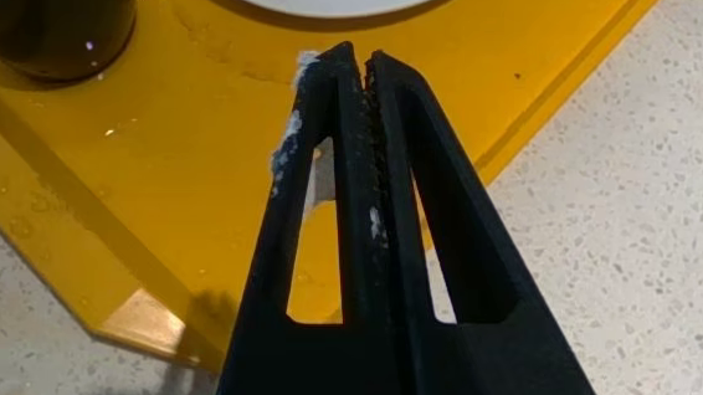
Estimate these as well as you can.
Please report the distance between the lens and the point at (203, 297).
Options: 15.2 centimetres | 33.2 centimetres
33.2 centimetres
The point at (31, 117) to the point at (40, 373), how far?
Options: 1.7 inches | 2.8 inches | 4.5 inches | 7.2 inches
4.5 inches
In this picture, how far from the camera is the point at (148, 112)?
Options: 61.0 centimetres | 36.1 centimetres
36.1 centimetres
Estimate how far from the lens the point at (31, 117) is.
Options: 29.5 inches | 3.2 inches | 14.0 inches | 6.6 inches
14.0 inches
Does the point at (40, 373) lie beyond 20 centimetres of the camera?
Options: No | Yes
Yes
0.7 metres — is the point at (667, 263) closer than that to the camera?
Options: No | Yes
Yes
